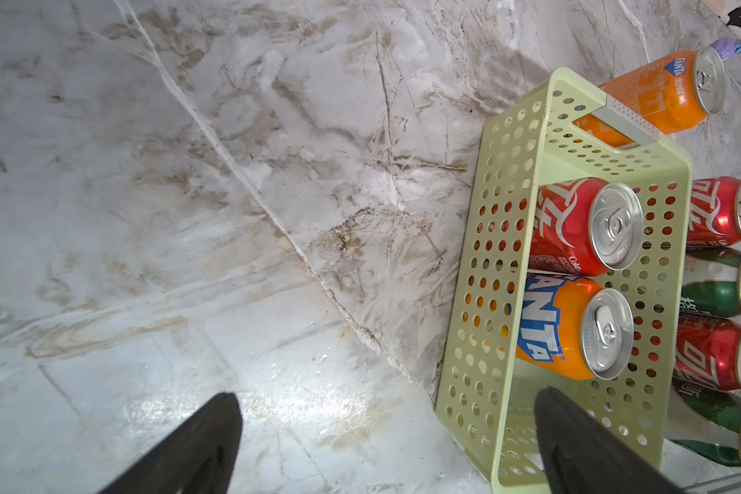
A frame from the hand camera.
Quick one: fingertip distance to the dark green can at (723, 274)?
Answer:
Approximately 371 mm.
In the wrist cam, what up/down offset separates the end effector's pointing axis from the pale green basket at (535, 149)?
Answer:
37 mm up.
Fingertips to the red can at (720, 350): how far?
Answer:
Approximately 372 mm.
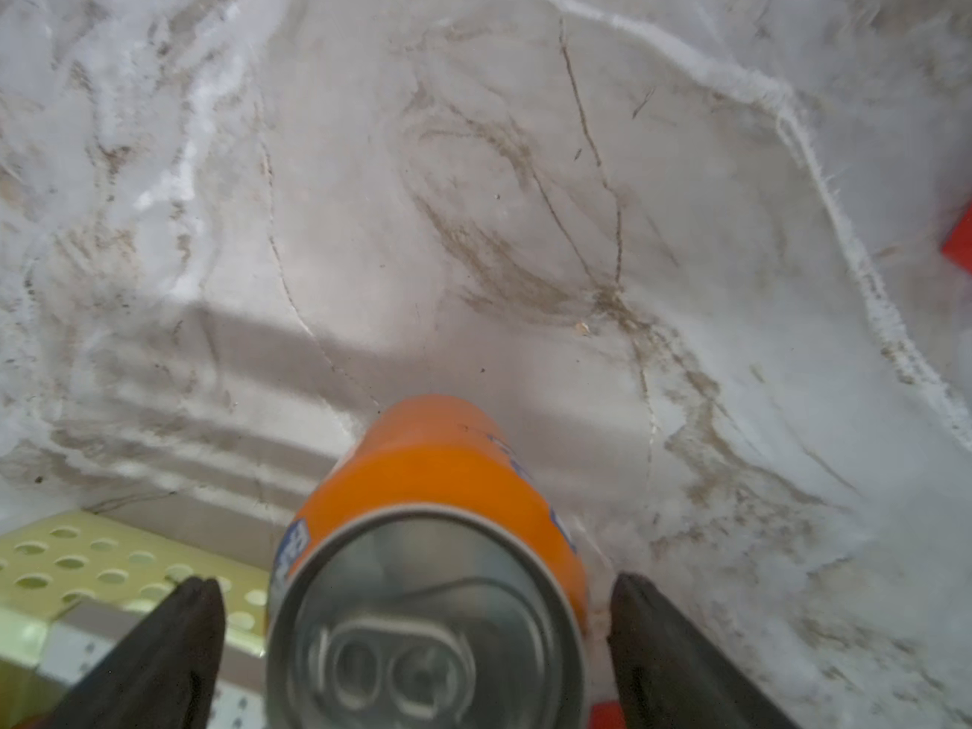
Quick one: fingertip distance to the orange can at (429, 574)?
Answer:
Approximately 15 mm.
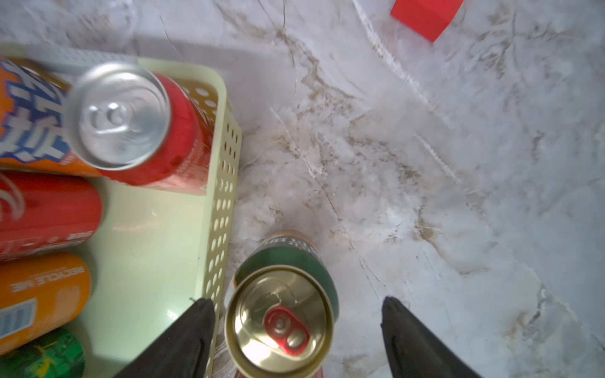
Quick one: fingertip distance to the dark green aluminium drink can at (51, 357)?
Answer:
Approximately 243 mm.
